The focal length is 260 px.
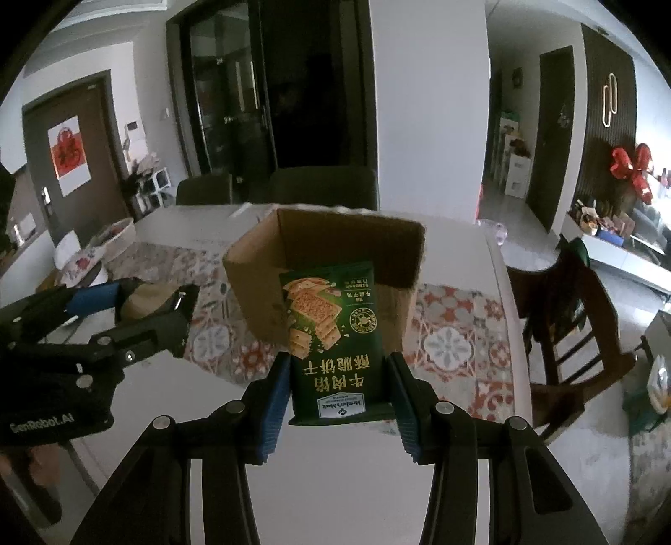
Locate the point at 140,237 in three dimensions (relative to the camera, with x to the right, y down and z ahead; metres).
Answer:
(-0.781, -0.201, 0.778)

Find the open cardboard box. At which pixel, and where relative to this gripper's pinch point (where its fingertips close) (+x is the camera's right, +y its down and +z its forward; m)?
(357, 239), offset (0.025, -0.109, 0.249)

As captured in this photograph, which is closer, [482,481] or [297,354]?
[297,354]

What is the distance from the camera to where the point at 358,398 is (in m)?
0.105

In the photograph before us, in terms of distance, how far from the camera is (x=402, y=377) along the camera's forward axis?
9.2cm

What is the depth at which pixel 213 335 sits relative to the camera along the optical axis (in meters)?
0.400

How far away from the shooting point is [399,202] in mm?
1436

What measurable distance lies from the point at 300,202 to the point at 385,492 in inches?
31.05

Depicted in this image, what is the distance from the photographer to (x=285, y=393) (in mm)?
96

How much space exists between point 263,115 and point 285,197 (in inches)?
42.21

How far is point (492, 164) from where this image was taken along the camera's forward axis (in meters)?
3.069

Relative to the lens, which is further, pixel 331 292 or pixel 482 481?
pixel 482 481

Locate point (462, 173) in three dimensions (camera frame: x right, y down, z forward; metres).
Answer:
(0.669, -0.630, 1.196)

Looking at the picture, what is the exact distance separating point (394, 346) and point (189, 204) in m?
1.081

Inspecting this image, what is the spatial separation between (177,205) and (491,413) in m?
1.310

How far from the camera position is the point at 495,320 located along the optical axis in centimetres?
37.8

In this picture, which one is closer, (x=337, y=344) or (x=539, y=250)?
(x=337, y=344)

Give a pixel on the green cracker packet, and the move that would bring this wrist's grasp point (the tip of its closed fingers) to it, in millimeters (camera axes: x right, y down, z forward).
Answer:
(336, 336), offset (-3, -15, -11)

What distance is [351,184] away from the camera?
74.1cm
